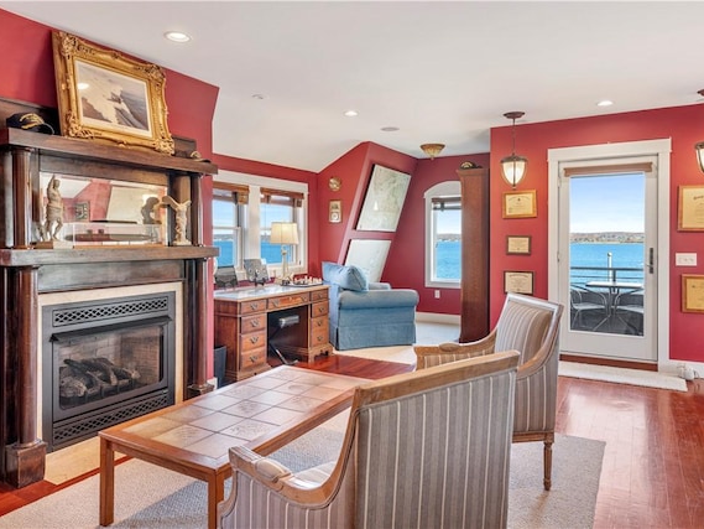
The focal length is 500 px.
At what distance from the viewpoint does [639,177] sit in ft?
15.8

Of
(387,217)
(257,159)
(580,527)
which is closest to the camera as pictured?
(580,527)

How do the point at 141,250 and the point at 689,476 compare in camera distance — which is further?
the point at 141,250

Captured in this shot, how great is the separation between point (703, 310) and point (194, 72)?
15.9ft

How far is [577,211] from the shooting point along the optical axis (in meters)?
5.11

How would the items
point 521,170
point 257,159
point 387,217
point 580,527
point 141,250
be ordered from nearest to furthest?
point 580,527
point 141,250
point 521,170
point 257,159
point 387,217

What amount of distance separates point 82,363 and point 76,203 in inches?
39.6

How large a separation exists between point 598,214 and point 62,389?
15.9 ft

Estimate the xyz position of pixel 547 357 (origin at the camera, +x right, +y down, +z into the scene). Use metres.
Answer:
(0.99, 0.47, 2.50)

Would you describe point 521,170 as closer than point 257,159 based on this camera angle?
Yes

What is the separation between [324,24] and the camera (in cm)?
281

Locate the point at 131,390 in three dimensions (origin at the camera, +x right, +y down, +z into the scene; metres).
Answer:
(-1.50, 0.86, 3.40)

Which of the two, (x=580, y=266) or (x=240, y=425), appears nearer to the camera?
(x=240, y=425)

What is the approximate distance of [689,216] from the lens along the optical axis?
4.54m

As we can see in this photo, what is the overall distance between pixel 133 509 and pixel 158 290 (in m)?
1.57

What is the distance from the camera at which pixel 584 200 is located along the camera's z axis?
5078mm

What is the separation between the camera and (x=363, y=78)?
12.5 feet

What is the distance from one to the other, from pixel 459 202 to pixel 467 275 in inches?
75.5

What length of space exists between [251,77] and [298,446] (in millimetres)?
2680

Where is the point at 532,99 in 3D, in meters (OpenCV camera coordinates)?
(1.60, -1.45, 4.36)

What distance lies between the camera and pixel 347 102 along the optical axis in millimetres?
4462

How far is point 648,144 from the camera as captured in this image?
4.68m

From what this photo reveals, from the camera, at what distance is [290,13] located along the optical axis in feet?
8.80
